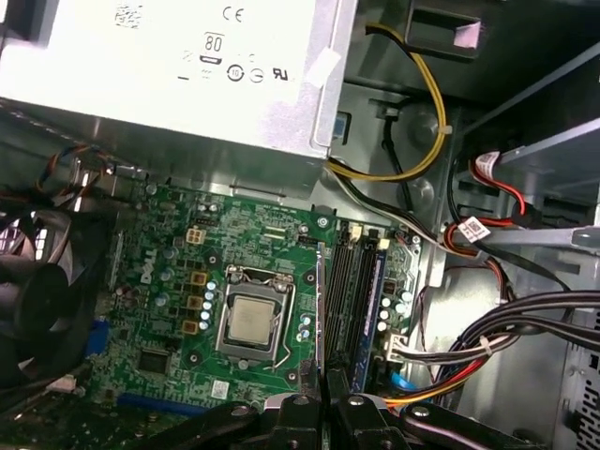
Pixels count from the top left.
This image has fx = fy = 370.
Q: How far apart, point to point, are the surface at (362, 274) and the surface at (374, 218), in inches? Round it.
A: Around 2 inches.
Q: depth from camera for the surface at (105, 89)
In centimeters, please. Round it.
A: About 14 centimeters.
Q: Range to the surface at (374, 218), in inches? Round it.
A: Depth: 12 inches.
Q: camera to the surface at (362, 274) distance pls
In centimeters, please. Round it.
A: Roughly 28 centimeters from the viewpoint.
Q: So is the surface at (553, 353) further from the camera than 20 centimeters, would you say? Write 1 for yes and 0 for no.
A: 1
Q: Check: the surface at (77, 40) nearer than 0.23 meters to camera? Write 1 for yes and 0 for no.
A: 1
